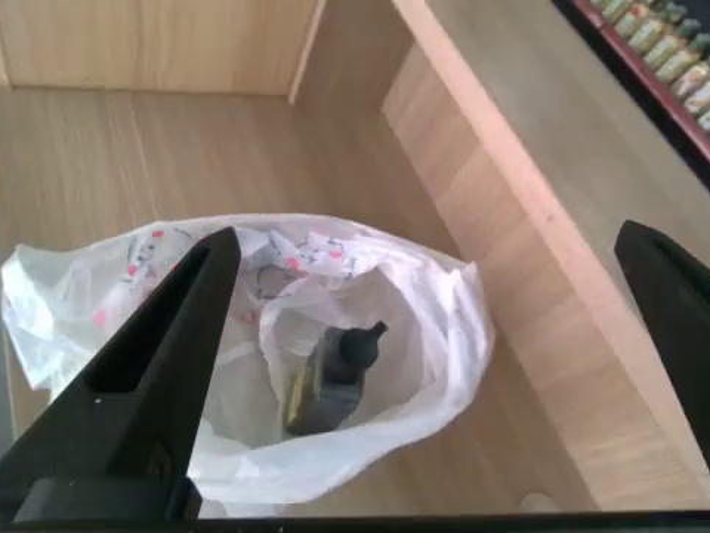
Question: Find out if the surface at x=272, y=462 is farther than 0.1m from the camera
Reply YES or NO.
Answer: YES

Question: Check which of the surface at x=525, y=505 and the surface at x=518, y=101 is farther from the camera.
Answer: Farther: the surface at x=525, y=505

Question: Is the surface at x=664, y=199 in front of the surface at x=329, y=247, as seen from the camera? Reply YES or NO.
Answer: YES

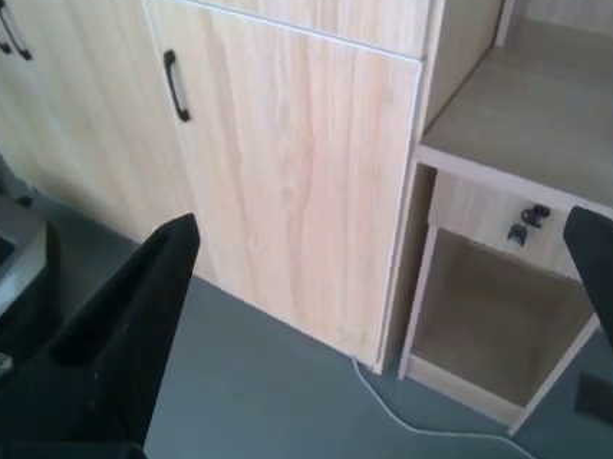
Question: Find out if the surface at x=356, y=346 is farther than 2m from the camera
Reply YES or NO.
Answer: NO

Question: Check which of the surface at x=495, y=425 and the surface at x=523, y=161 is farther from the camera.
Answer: Farther: the surface at x=495, y=425

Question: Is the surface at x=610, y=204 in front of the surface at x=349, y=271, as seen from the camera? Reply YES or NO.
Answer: YES

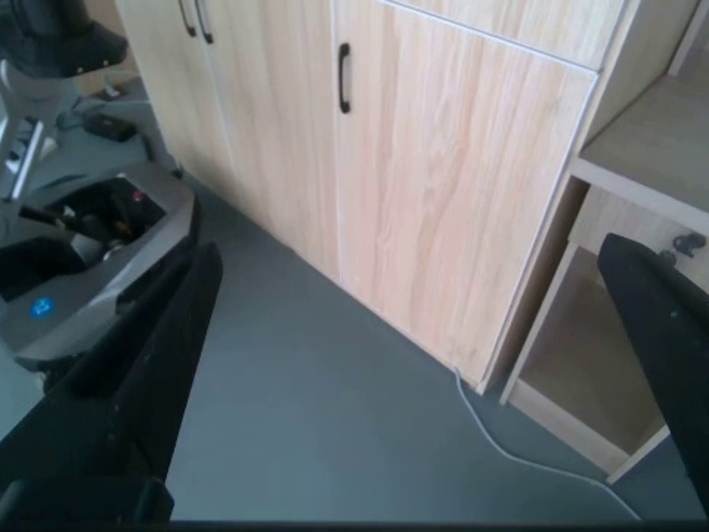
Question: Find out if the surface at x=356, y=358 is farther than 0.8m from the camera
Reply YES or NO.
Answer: YES

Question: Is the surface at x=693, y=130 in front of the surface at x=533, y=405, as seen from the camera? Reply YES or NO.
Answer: YES

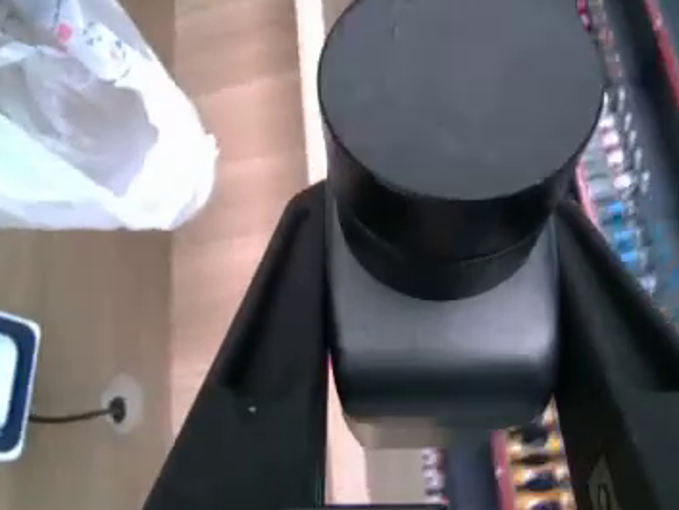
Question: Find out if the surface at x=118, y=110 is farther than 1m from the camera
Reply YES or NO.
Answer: NO

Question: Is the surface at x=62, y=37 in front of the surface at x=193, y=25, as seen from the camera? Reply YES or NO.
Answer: YES

